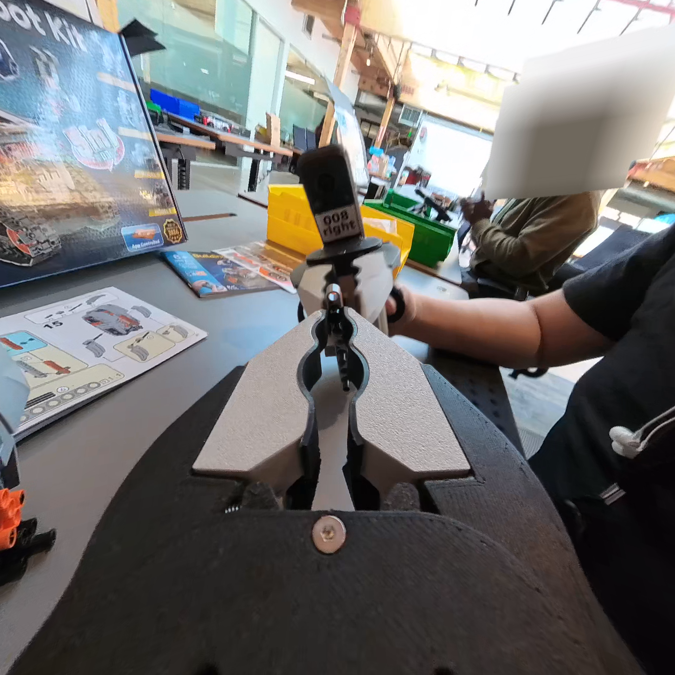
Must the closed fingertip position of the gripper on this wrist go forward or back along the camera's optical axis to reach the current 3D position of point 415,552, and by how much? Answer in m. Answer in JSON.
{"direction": "back", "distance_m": 0.105}

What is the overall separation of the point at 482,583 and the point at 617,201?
7.094m

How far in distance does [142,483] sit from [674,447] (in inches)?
11.94

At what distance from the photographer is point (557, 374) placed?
2201mm

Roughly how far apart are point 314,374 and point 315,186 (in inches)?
8.11

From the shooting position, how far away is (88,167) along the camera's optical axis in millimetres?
288

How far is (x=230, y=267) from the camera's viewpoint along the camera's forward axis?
1.431 ft

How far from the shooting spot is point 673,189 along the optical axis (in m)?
4.768

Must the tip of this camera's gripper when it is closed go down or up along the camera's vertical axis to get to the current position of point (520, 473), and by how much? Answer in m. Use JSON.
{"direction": "down", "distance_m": 0.045}

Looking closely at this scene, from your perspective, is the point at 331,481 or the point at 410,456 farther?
the point at 331,481

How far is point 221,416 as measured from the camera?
3.06 inches

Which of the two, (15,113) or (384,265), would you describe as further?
(15,113)

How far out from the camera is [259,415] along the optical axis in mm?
78

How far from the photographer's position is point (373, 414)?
3.07 inches

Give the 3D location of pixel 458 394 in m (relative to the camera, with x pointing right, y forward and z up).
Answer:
(0.036, 0.084, -0.017)

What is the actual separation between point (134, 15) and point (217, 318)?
5.317m

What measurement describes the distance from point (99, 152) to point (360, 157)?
1356 millimetres

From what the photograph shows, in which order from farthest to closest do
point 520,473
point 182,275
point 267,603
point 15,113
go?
point 182,275
point 15,113
point 520,473
point 267,603

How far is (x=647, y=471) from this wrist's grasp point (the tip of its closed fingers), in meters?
0.251

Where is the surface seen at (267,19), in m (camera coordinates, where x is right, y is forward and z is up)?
(-1.186, 4.788, 5.376)

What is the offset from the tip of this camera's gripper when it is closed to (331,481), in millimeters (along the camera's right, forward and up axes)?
(-4, 53, -119)

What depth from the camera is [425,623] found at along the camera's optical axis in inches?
1.60

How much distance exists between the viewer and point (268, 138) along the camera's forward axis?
110.68 inches

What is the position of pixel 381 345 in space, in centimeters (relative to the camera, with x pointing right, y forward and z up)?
(1.6, 10.5, -0.3)

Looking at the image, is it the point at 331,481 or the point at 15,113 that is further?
the point at 15,113

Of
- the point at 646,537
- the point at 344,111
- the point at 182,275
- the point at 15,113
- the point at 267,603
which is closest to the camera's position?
the point at 267,603

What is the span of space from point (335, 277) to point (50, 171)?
283 mm
